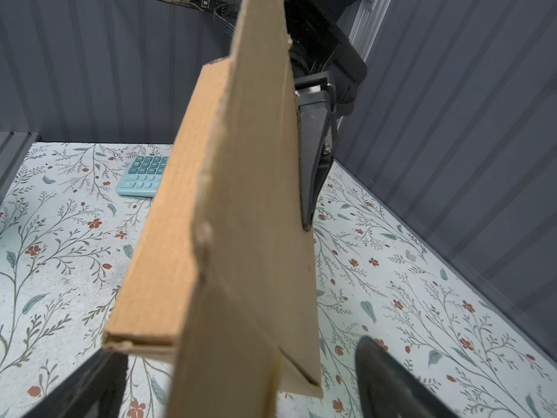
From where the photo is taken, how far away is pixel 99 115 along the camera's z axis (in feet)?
1.653

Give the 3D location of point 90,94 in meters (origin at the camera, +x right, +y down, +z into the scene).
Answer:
(-0.400, -0.227, 0.476)

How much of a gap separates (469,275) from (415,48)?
1.443ft

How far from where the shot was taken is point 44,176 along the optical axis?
0.378 metres

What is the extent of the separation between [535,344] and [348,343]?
31.9 centimetres

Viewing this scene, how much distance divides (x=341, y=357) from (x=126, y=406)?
0.233 m

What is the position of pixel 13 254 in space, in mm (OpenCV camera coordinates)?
(-336, 54, 270)

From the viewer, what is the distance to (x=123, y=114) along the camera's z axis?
52.5 centimetres

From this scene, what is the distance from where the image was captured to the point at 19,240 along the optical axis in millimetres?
284

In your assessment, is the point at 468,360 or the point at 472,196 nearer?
the point at 468,360

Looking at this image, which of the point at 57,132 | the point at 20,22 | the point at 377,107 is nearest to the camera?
the point at 20,22

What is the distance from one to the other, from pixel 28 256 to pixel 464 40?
2.508ft

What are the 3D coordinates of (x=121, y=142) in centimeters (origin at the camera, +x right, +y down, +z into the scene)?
(-38.2, -15.1, 55.5)

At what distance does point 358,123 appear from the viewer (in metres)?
0.718

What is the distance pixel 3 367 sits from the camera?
196mm

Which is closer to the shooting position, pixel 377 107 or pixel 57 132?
pixel 57 132

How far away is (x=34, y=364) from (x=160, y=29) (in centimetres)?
54.7

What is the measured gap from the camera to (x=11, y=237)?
0.284 m

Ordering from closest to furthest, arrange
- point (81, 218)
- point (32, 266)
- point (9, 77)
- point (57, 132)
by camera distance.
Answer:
1. point (32, 266)
2. point (81, 218)
3. point (9, 77)
4. point (57, 132)

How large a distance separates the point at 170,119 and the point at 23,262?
1.354 ft

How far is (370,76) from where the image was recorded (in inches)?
26.50

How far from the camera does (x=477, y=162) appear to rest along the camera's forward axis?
49.3 centimetres

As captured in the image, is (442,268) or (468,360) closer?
(468,360)
